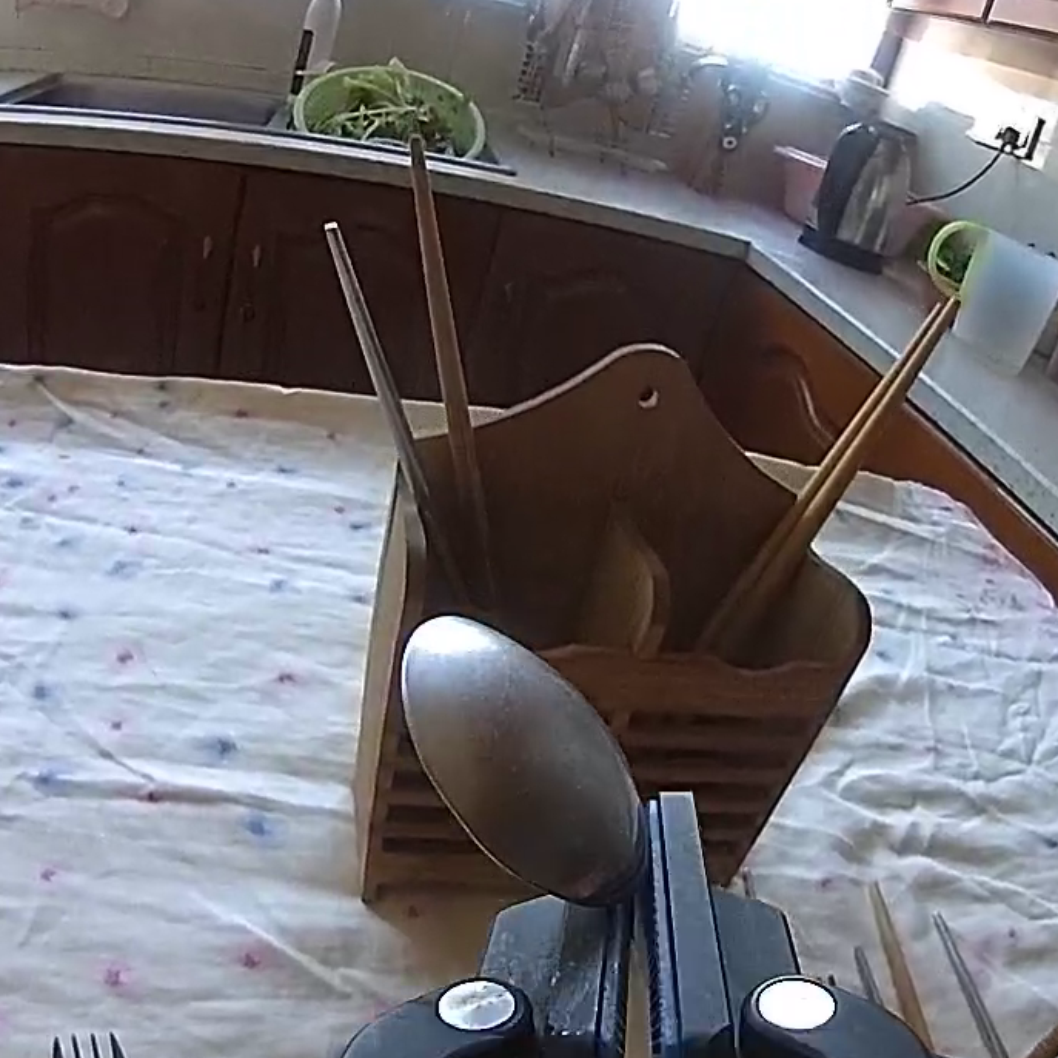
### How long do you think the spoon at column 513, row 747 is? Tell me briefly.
About 0.037 metres, I think.

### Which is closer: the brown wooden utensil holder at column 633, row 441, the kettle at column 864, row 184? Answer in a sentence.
The closer one is the brown wooden utensil holder.

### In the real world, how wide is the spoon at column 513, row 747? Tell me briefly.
About 0.019 metres.

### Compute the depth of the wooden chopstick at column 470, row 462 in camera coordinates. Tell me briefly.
0.290 metres, roughly.

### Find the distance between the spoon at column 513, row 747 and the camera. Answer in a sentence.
It's about 0.094 metres away.

